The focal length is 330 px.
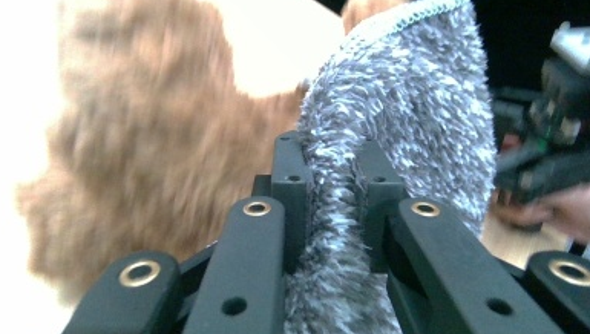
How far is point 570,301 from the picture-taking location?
53mm

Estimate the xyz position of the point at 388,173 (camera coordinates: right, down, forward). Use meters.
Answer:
(0.025, 0.002, 0.087)

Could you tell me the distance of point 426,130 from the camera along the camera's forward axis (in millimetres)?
117

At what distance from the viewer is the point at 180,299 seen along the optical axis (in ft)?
0.213

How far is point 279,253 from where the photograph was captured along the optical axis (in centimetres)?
6.4

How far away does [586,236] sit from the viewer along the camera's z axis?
268 millimetres

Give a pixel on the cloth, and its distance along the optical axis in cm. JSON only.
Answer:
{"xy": [406, 111], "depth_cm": 11.5}

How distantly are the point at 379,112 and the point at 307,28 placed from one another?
0.385 metres

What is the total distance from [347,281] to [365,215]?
0.019 meters

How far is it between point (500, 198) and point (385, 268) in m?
0.254

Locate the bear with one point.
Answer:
(146, 147)

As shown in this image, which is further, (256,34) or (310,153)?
(256,34)

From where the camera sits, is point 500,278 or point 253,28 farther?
point 253,28

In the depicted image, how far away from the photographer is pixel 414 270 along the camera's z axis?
0.068 m

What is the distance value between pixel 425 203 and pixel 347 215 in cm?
2.2

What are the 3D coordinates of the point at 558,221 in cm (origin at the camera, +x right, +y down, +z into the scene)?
(22.2, 4.6, 27.3)

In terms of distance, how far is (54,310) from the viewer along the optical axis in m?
0.187

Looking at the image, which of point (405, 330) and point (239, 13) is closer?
point (405, 330)

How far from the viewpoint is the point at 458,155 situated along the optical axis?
4.60 inches
